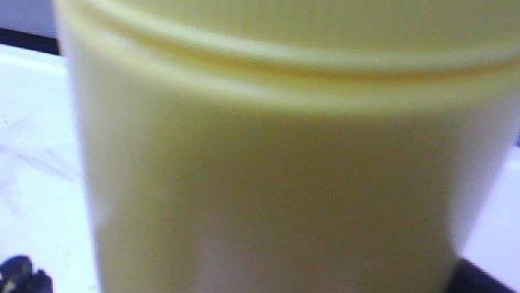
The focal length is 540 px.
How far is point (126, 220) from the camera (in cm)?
8.8
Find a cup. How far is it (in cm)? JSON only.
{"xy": [307, 67], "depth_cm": 7.4}
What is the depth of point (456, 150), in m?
0.08
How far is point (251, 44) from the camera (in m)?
0.07
